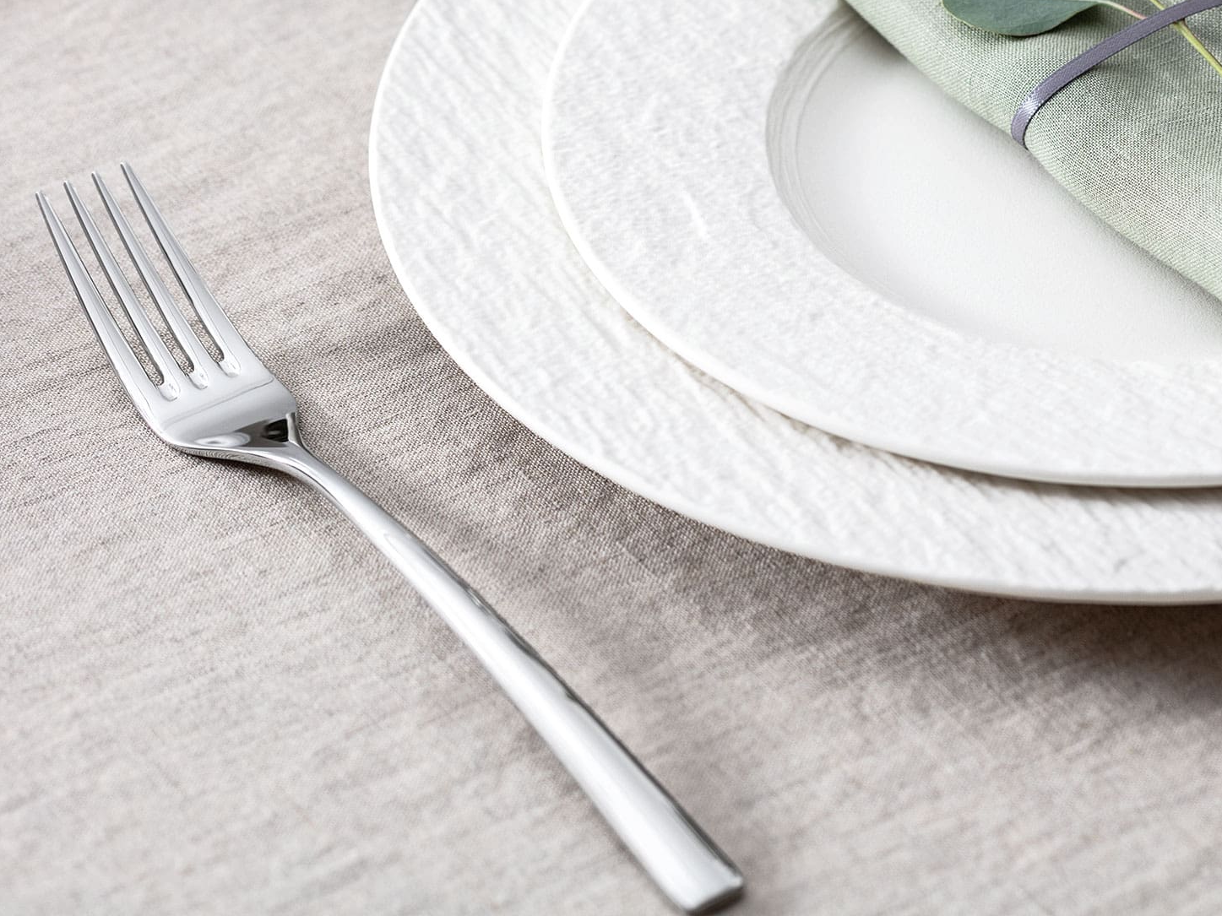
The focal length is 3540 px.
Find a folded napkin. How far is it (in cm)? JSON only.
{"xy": [1152, 126], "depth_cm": 63.8}
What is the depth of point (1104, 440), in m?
0.59
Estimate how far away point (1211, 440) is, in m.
0.59
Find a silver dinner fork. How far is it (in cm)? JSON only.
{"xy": [264, 435], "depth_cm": 63.7}
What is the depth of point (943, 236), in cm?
64.5
